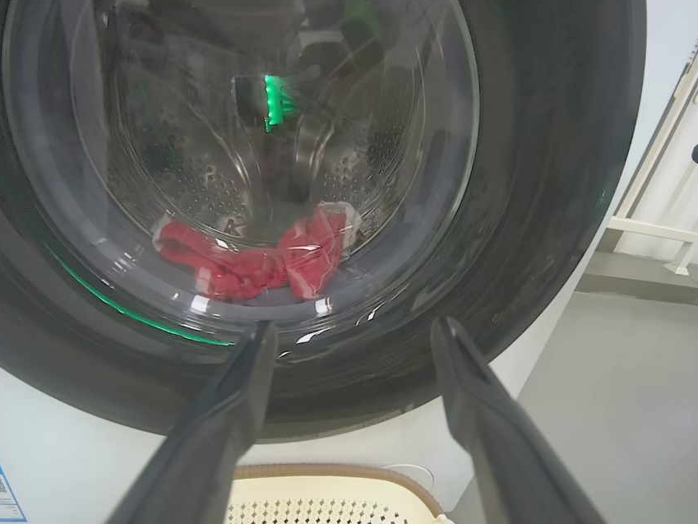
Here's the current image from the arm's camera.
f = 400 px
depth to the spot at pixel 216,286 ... 14 inches.
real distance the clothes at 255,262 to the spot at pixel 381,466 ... 10 inches.
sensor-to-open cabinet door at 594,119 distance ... Not in frame.
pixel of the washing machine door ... 550,183
